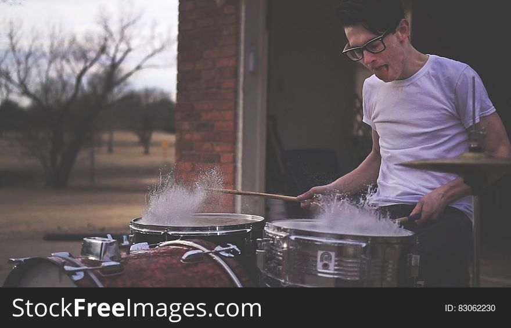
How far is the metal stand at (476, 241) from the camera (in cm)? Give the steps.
Edge pixels: (476, 196), (475, 287)
True size ≈ 29.4 cm
Size in pixels = sqrt((476 - 475)^2 + (287 - 196)^2) = 91 px
Focal length ≈ 620 px
Depth = focal length * true size / size in pixels = 620 * 29.4 / 91 = 200.3 cm
